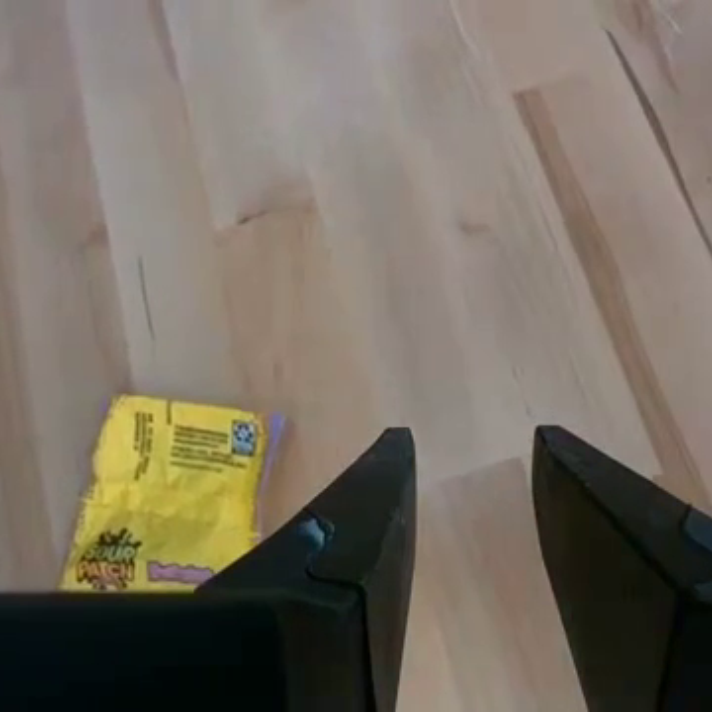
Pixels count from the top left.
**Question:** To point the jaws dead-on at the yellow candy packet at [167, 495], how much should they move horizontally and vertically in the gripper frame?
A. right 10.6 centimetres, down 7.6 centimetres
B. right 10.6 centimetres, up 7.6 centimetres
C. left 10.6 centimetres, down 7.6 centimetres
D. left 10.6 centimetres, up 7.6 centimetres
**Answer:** C. left 10.6 centimetres, down 7.6 centimetres

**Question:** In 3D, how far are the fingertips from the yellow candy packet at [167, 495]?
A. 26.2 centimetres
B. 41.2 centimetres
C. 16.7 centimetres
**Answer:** C. 16.7 centimetres

